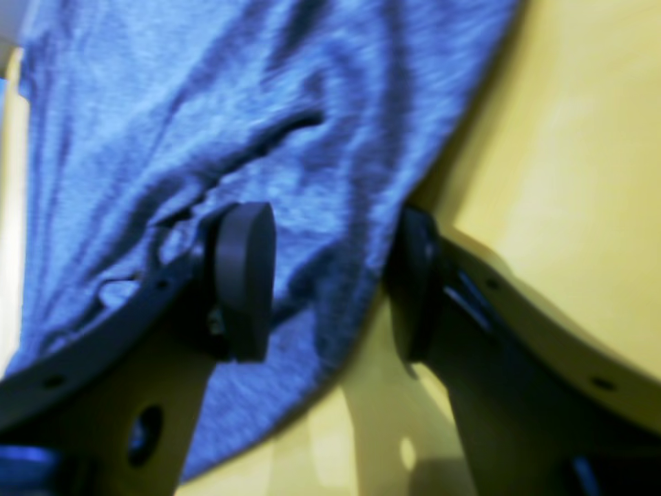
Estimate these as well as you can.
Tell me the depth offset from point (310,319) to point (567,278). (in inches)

-1.6 inches

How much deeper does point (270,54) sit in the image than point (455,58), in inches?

2.0 inches

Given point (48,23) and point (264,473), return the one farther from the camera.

point (48,23)

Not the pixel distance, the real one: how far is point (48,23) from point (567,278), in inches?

23.8 inches

